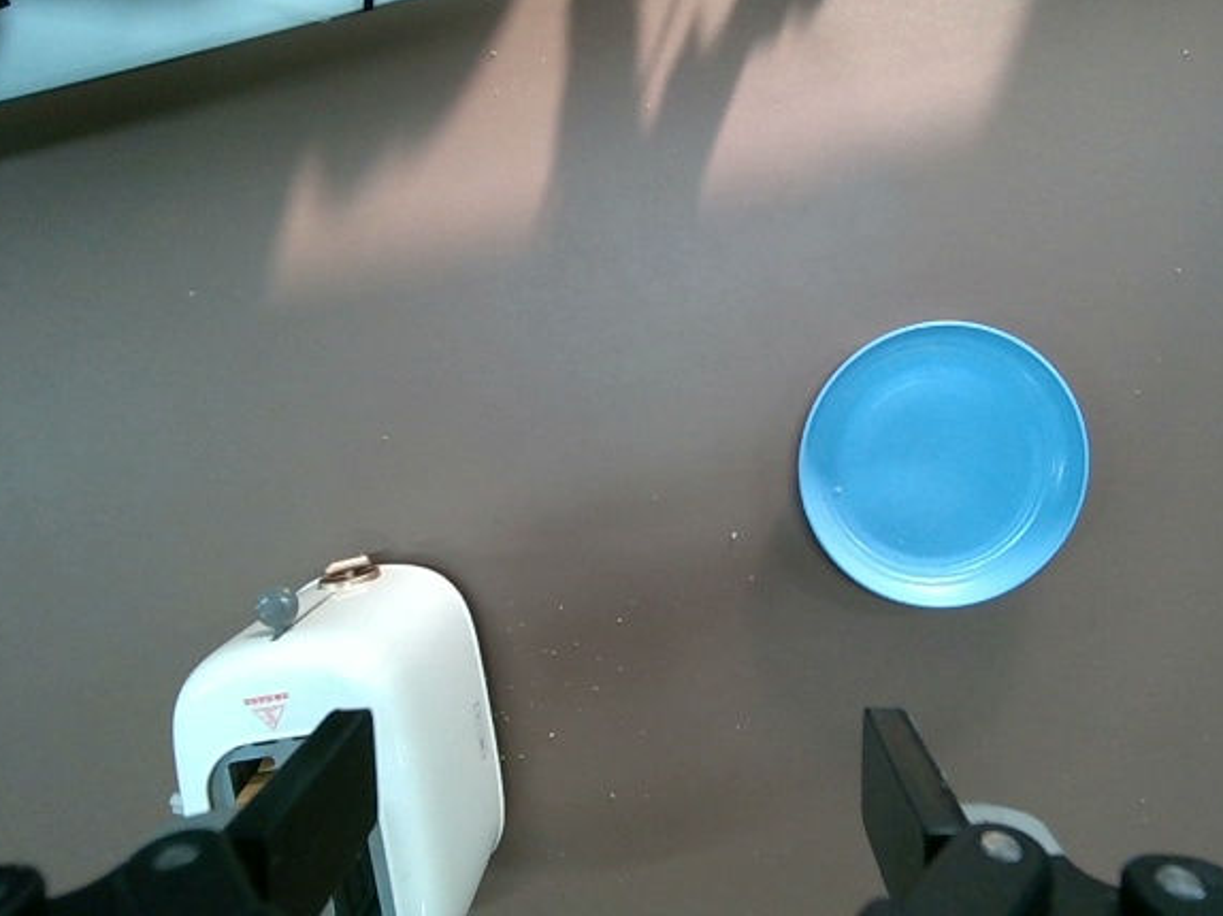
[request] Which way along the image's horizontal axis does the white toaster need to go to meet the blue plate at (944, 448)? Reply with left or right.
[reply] Right.
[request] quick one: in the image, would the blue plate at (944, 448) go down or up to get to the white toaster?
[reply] Down.
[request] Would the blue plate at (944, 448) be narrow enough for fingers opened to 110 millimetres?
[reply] No.
